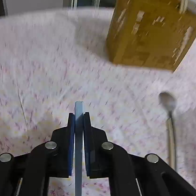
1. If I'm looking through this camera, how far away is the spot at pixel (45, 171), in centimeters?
About 5.6 centimeters
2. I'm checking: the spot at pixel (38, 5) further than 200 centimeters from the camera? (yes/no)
No
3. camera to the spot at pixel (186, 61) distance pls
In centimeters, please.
About 33.0 centimeters
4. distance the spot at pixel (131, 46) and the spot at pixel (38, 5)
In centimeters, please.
About 99.3 centimeters
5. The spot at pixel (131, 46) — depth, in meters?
About 0.228 meters
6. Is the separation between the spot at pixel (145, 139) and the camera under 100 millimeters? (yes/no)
No
